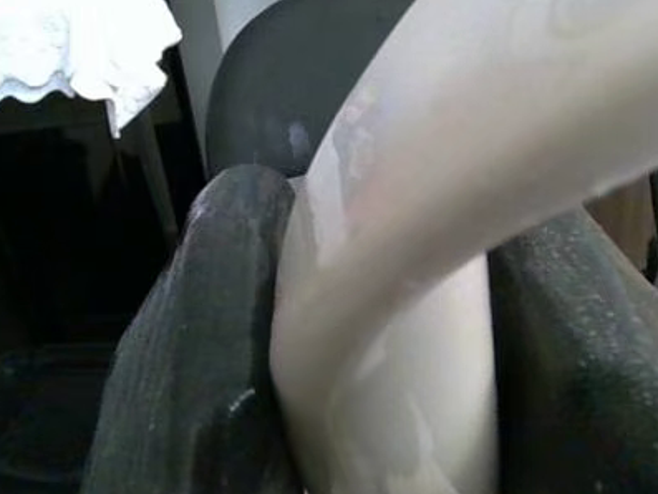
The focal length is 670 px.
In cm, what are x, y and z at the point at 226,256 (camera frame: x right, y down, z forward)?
(-1.0, 0.1, 6.6)

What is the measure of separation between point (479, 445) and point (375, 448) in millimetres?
10

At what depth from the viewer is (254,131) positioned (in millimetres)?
653

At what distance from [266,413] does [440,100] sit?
0.04 m

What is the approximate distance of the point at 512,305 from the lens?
0.213 feet

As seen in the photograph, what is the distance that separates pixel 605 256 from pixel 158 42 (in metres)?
0.87

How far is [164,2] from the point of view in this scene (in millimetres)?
886

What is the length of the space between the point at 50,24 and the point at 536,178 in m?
0.74

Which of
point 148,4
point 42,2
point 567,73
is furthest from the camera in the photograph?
point 148,4

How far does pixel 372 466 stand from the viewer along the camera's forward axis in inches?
2.55

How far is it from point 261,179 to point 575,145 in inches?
1.40

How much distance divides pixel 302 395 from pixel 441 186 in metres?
0.02

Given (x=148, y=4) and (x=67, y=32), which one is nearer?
(x=67, y=32)

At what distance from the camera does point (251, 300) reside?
63 mm

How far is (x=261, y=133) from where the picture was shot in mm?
654

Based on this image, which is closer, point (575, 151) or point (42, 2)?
point (575, 151)

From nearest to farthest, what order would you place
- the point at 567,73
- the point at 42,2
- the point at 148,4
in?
the point at 567,73, the point at 42,2, the point at 148,4

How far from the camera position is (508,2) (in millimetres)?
63

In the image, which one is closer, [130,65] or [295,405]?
[295,405]

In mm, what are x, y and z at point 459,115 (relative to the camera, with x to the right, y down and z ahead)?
(13, -13, 65)

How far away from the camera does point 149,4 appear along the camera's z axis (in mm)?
839

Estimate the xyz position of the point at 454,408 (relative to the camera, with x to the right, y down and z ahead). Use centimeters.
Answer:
(1.1, 1.5, 6.3)

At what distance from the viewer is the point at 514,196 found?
0.07 meters
